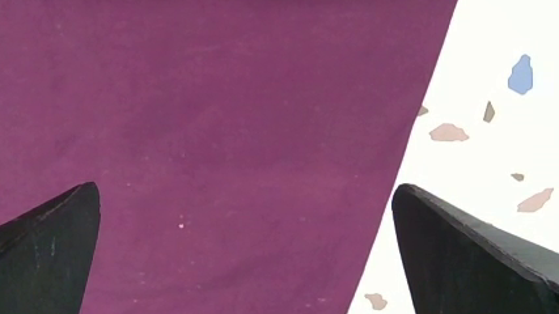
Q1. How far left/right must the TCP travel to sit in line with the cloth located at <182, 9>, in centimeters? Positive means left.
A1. 3

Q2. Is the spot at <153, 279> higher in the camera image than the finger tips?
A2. no

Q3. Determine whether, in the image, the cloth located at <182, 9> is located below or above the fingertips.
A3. above

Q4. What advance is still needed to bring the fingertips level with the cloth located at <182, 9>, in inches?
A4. 4

